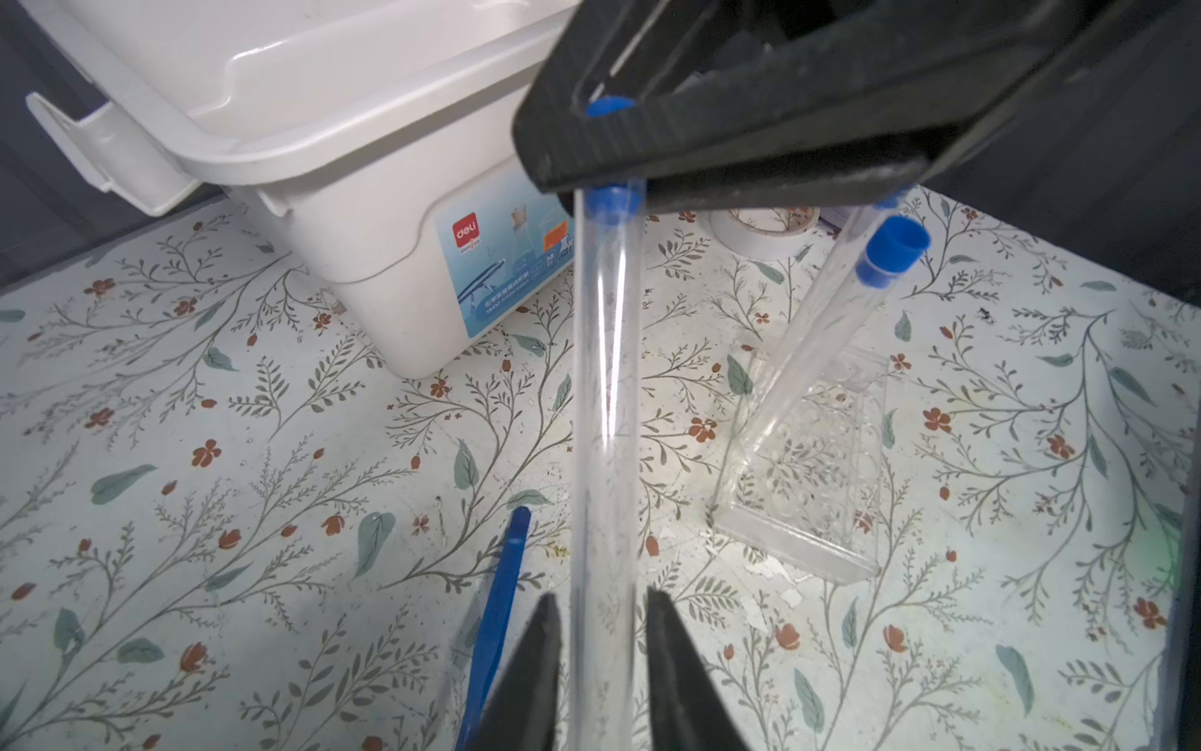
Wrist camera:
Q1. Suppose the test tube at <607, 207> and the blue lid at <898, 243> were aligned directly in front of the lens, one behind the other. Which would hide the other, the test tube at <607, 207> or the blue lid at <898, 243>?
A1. the test tube

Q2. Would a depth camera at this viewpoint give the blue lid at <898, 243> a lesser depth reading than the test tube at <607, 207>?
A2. no

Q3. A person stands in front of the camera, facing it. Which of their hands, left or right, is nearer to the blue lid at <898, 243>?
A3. left

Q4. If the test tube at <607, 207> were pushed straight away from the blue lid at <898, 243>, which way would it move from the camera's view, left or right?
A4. left

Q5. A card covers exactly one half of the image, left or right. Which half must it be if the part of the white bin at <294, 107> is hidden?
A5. left

